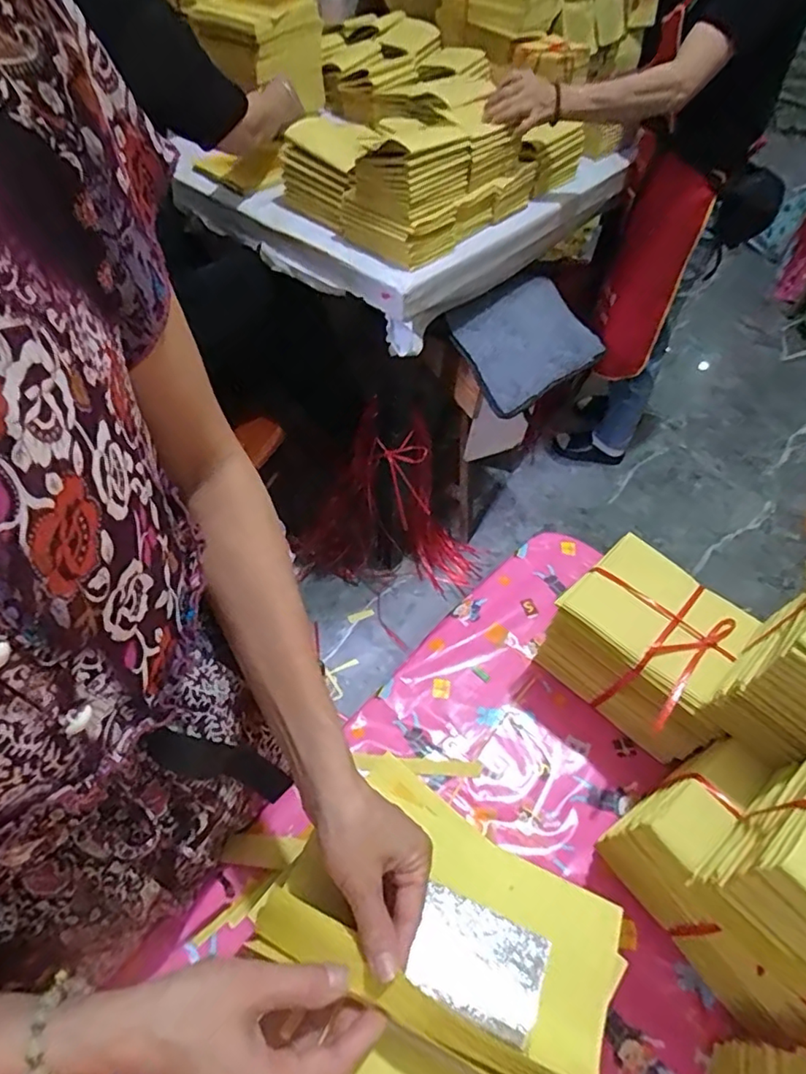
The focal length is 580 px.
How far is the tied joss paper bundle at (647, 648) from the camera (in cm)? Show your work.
Endpoints: (552, 618), (719, 733)
Real span ≈ 19.7 cm
Span in pixels = √((719 - 552)² + (733 - 618)²) = 203 px
Distance = focal length × real span / span in pixels = 580 × 19.7 / 203 = 56.3 cm
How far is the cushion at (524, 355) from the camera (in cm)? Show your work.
Endpoints: (486, 401), (596, 335)
Real span ≈ 27.2 cm
Span in pixels = √((596 - 486)² + (401 - 335)²) = 128 px
Distance = focal length × real span / span in pixels = 580 × 27.2 / 128 = 123.2 cm
